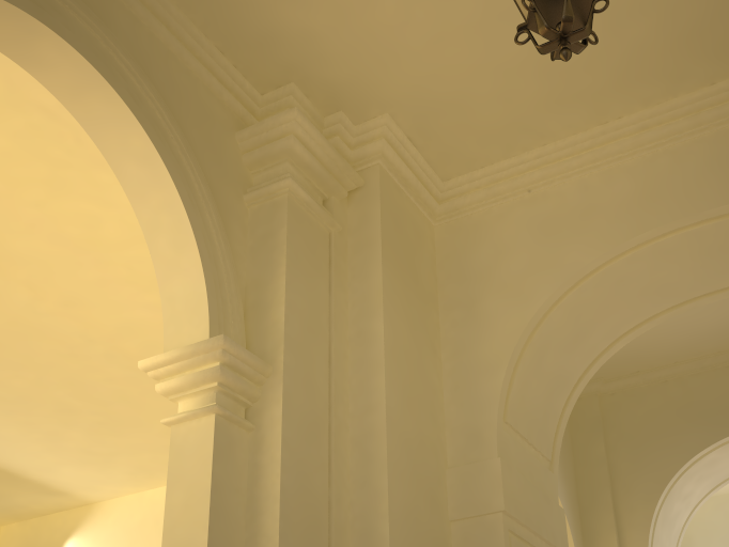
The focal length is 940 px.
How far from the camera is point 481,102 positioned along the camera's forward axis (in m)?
7.56

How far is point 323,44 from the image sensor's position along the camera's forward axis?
7.07 m

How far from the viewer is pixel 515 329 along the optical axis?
7494mm

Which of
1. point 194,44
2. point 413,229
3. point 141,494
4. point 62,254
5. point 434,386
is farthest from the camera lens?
point 141,494

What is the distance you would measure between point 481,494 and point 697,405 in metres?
5.18

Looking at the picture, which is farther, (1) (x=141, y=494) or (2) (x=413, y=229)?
(1) (x=141, y=494)

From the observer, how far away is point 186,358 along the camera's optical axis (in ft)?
19.5

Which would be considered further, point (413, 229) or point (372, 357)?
point (413, 229)

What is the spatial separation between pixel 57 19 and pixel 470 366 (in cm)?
388

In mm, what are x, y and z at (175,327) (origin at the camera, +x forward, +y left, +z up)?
(6181, 1230, -357)

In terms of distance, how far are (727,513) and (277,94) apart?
11640 millimetres

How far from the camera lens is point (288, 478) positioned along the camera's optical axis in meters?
5.81

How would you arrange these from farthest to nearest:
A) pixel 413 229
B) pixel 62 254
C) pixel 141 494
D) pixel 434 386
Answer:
pixel 141 494, pixel 62 254, pixel 413 229, pixel 434 386

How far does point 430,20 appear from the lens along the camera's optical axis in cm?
689

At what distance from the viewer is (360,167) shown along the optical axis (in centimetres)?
780

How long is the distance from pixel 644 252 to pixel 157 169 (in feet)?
12.6

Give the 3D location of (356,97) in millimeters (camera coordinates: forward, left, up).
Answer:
(7518, 56, 1344)

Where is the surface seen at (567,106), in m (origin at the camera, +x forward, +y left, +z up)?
(7.60, -1.61, 1.31)

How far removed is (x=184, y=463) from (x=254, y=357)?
2.68ft

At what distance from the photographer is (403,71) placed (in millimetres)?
7286

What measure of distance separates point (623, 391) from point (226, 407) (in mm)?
7046

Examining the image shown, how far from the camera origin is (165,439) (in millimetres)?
13284

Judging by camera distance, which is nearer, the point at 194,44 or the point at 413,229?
the point at 194,44
